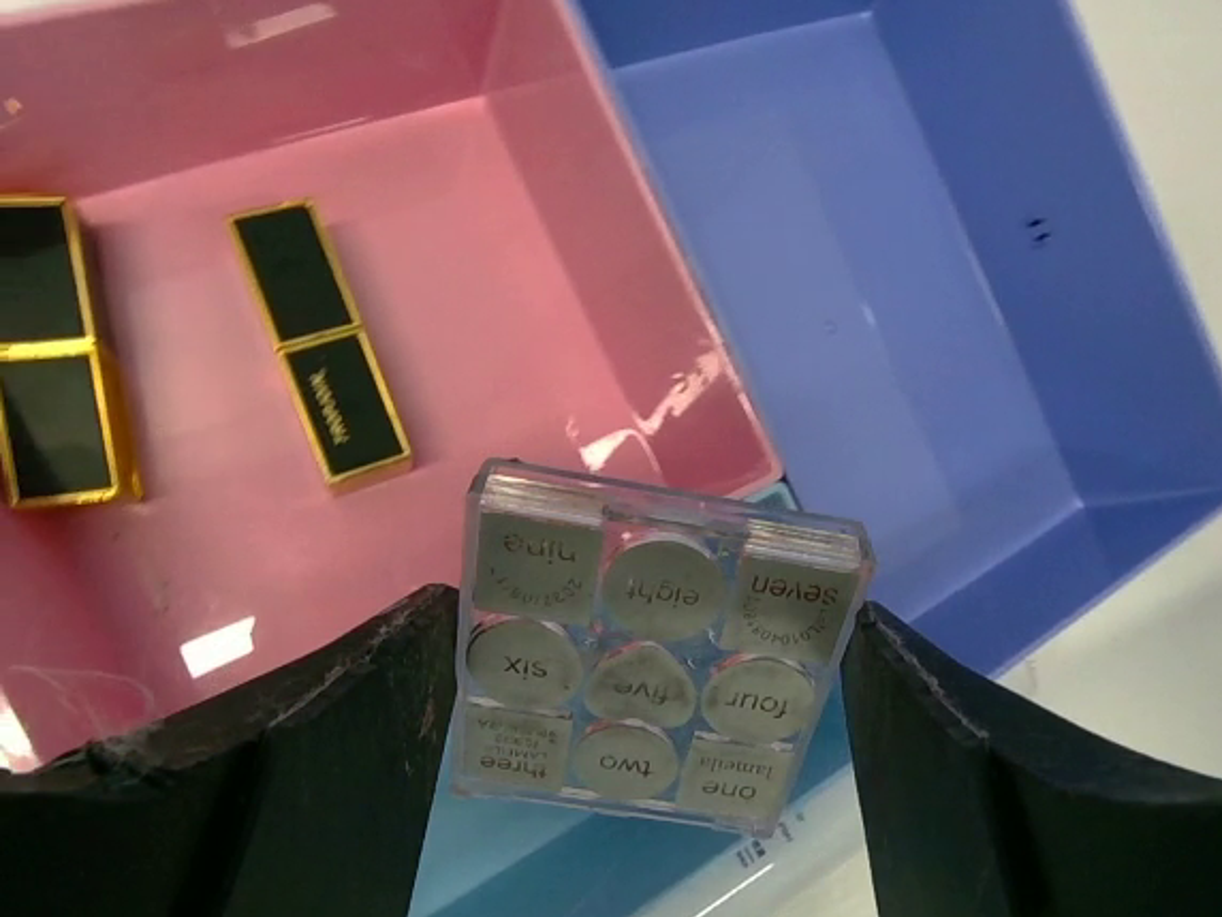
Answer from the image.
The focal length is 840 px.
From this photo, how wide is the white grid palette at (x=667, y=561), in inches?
Maybe 2.5 inches.

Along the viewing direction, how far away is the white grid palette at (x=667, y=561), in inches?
Around 5.2 inches.

